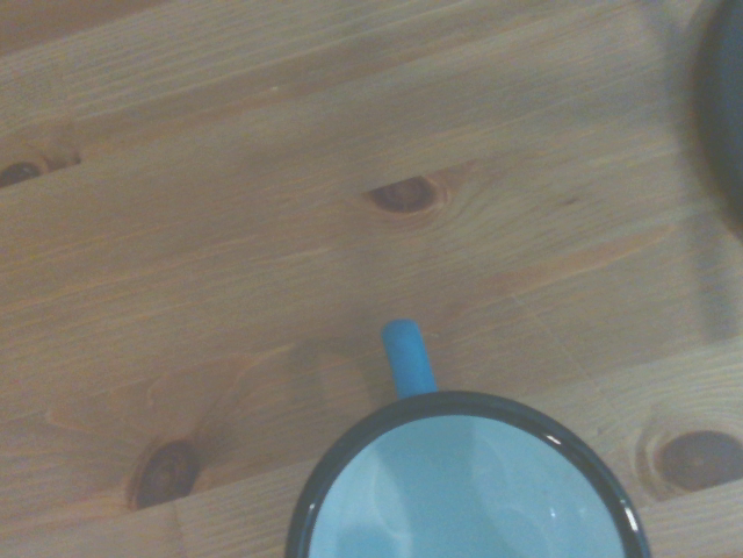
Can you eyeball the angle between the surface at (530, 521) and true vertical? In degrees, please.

Around 82 degrees

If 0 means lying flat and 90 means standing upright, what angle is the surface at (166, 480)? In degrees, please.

Around 1 degree

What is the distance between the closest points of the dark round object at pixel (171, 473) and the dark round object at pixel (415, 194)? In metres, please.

Around 0.115 m

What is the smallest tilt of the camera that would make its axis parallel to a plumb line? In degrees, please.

Around 12 degrees

